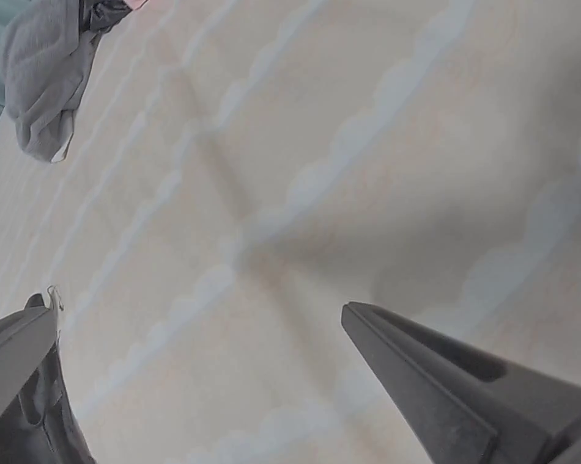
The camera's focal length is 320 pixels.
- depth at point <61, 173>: 30.9 cm
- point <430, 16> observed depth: 11.8 cm
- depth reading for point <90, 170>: 26.6 cm
